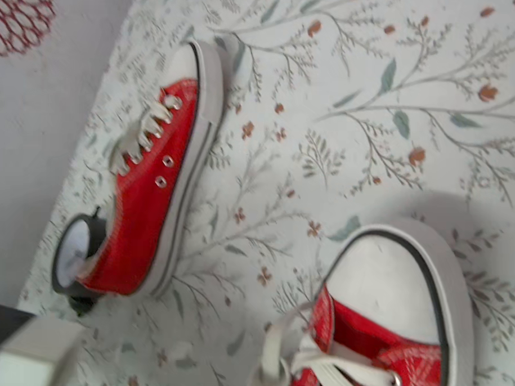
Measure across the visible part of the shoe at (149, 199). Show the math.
True span: about 27.6 cm
Edge pixels: (89, 302), (222, 76)
Span in pixels = sqrt((222 - 89)^2 + (302 - 76)^2) = 262 px
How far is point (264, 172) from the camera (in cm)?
32.9
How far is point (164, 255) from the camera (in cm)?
35.6
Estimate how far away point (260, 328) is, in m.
0.285
